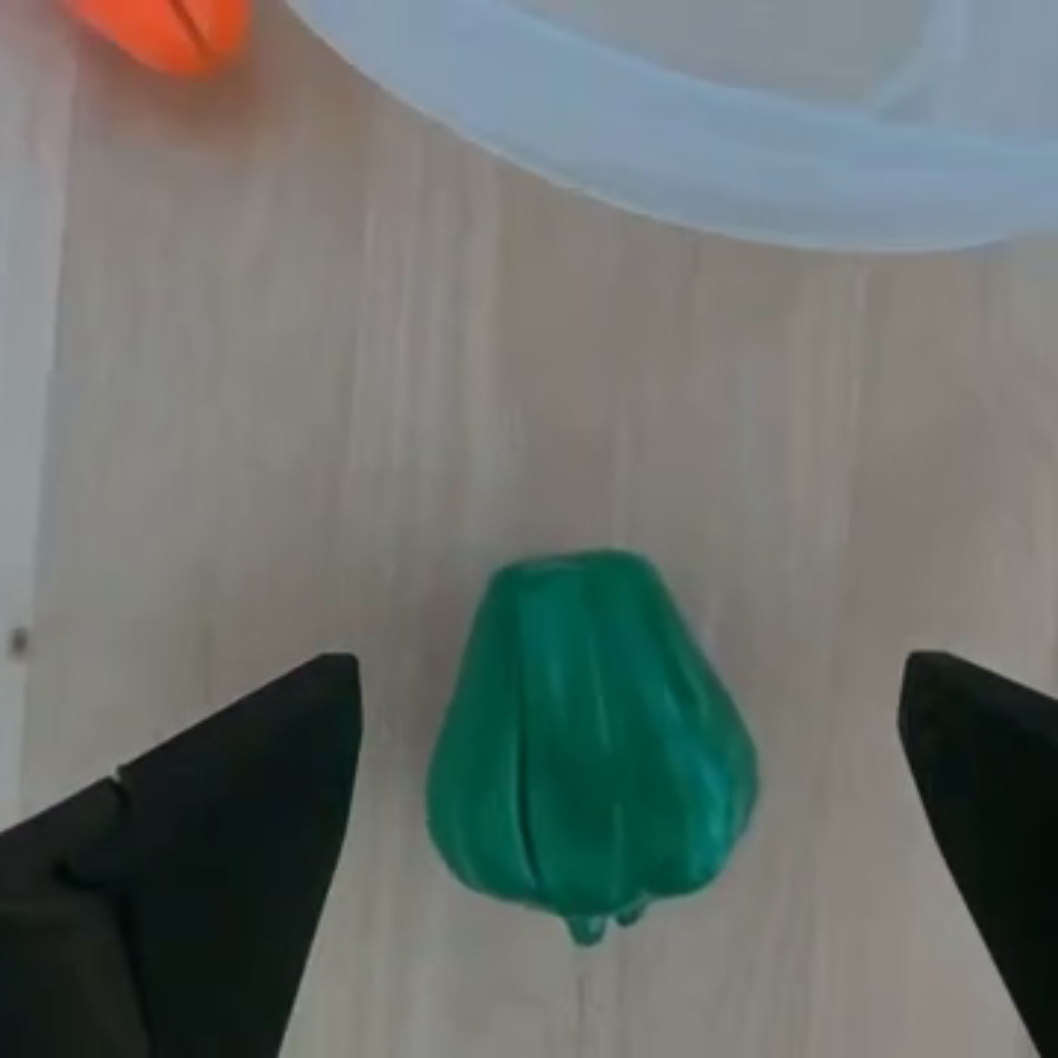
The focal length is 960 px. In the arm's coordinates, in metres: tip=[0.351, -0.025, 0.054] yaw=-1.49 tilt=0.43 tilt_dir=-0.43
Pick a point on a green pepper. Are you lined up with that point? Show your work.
Green pepper: pixel (595, 750)
Spot straight below the gripper: (580, 674)
Error right in the image ≈ 0.001 m
Error up in the image ≈ -0.011 m
Image right, in the arm's axes = (cos(yaw), sin(yaw)) = (cos(-1.49), sin(-1.49)) = (0.081, -0.997)
Image up, in the arm's axes = (-sin(yaw), cos(yaw)) = (0.997, 0.081)
Move = error right × image right + error up × image up = 0.001 × (0.081, -0.997) + (-0.011) × (0.997, 0.081) = (-0.011, -0.002) m
Target = tip + move = (0.351, -0.025) + (-0.011, -0.002) = (0.340, -0.027) m
Distance to move = √((-0.011)² + (-0.002)²) = 0.011 m
Lined up (within 0.02 m)? 0.011 < 0.02, so yes
